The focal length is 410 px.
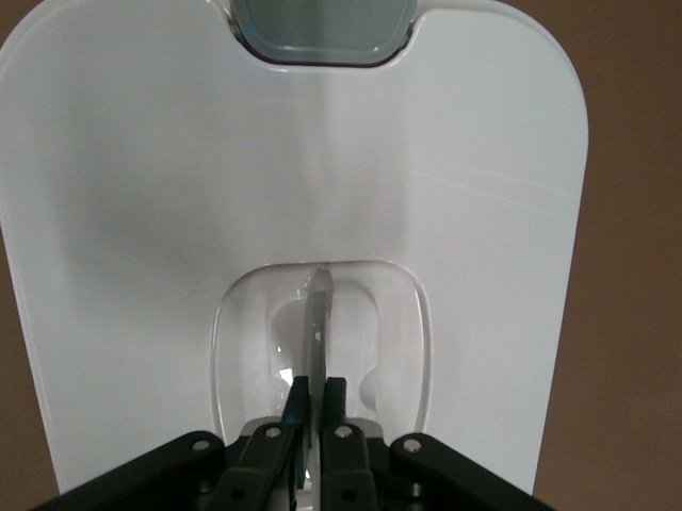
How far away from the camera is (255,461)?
0.340 feet

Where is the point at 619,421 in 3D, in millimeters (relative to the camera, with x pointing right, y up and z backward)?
(277, -162, -412)

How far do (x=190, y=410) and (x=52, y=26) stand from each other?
15.7cm

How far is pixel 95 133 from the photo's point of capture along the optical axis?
0.15m

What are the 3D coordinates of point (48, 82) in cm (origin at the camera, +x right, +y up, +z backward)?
(-10.2, 6.1, -14.1)

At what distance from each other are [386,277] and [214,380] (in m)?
0.09

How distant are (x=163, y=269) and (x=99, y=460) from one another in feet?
0.33

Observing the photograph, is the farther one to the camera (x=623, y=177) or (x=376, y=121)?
(x=623, y=177)

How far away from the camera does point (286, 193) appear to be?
0.17 metres

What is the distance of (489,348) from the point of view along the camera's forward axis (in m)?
0.20

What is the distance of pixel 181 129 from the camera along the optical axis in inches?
6.00

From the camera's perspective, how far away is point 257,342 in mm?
181

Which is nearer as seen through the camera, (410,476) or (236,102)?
(410,476)

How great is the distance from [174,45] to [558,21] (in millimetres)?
284

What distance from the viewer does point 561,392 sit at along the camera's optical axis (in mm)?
396

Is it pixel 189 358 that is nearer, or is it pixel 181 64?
pixel 181 64

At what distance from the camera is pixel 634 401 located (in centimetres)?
40.6
